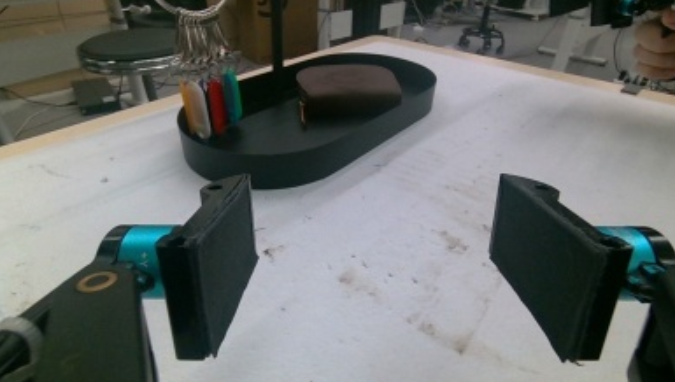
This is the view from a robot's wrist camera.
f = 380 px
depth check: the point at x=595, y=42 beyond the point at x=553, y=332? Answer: yes
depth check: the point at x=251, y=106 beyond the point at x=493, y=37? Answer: no
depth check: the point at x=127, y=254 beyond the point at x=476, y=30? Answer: no
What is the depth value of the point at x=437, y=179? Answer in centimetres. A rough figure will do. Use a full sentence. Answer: From the viewpoint of this photo, the point at x=437, y=179 is 30 cm away.
